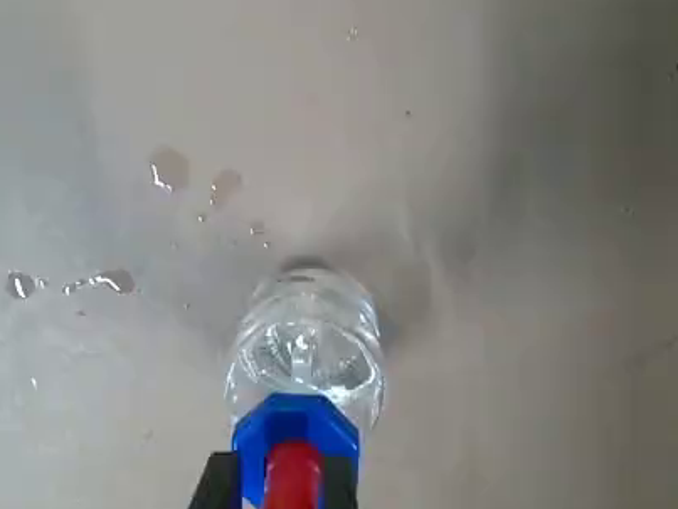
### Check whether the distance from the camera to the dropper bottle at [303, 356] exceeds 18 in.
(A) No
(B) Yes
(A)

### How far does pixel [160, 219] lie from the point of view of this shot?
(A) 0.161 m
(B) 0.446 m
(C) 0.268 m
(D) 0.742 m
(C)

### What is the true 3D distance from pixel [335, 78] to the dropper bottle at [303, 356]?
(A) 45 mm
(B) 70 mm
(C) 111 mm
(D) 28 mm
(C)

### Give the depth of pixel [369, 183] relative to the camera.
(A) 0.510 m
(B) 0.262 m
(B)

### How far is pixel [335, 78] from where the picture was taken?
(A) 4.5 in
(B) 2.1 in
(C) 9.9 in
(C)

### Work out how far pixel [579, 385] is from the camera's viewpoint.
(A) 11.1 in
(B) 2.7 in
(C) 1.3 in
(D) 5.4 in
(A)

